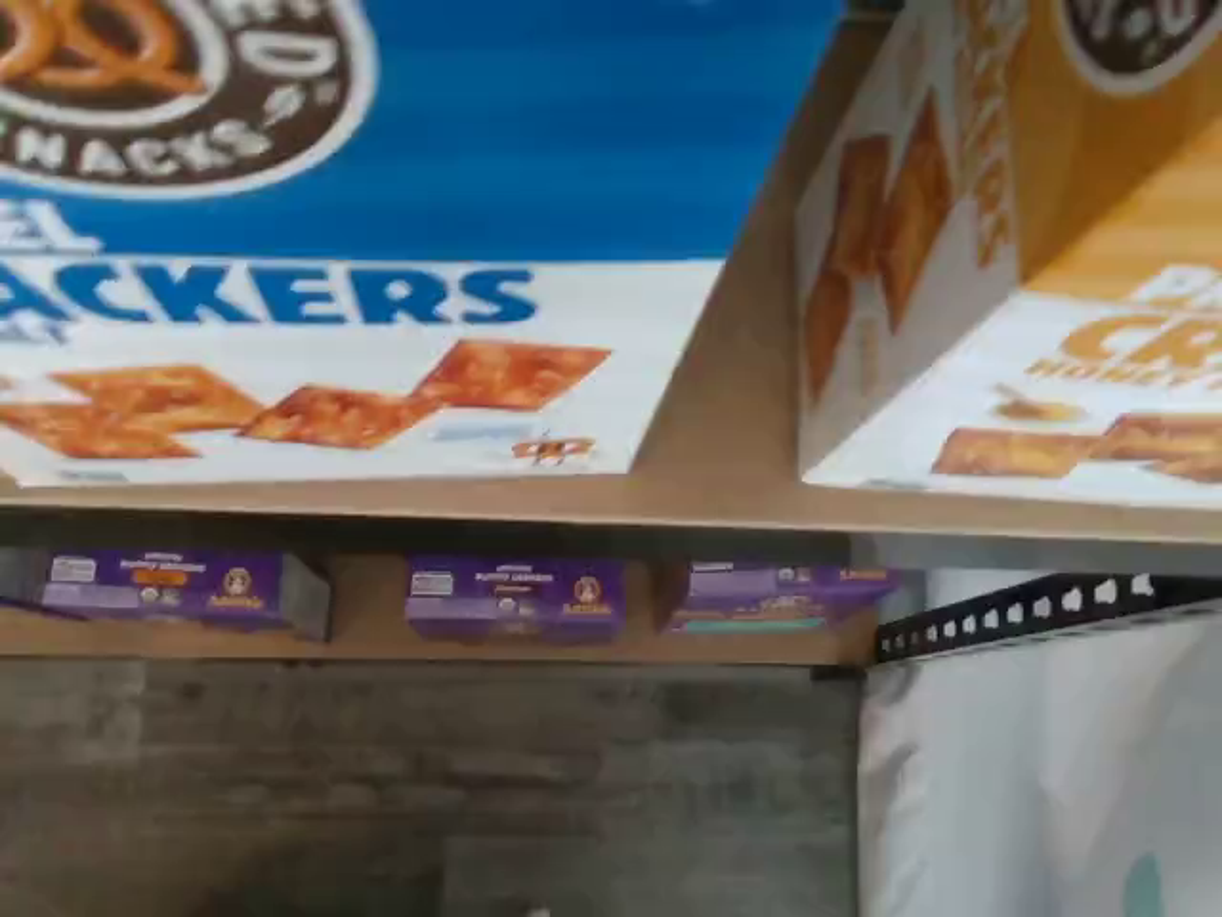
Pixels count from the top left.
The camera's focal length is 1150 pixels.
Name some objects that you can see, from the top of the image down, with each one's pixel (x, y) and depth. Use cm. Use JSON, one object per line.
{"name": "blue cracker box", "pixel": [241, 239], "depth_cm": 14.3}
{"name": "yellow cracker box", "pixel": [1009, 239], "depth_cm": 16.0}
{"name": "purple snack box", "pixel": [239, 591], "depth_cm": 71.1}
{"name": "purple snack box", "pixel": [449, 597], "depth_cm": 71.9}
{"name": "purple snack box", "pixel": [716, 597], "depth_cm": 74.6}
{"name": "black metal bracket", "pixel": [1049, 606], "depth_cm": 63.0}

